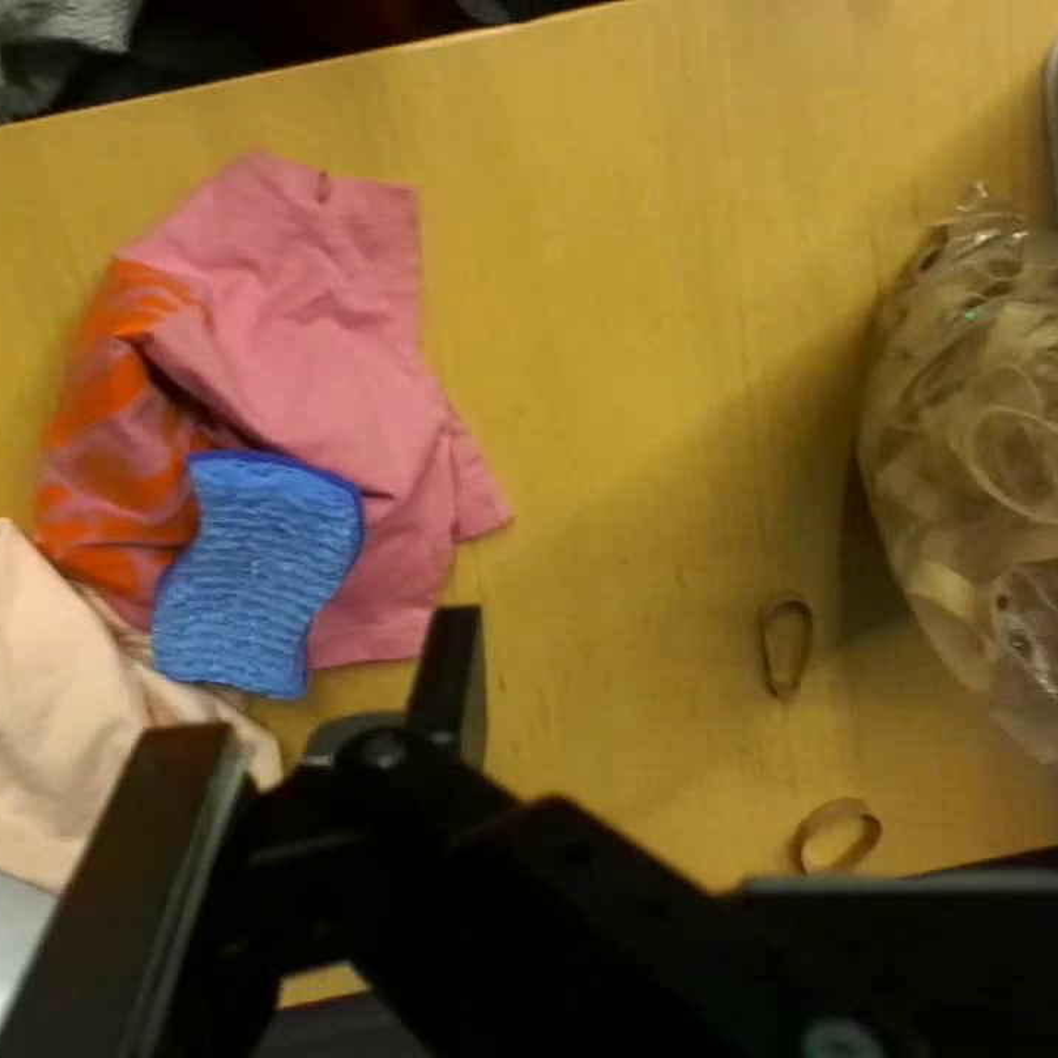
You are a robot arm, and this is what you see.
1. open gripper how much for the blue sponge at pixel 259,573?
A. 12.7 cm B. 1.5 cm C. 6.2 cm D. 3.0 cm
C
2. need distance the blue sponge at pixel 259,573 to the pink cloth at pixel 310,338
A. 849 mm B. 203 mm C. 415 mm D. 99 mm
D
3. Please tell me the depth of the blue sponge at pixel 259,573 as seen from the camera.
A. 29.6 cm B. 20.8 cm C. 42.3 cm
C
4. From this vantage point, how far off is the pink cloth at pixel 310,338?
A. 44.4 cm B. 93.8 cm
A
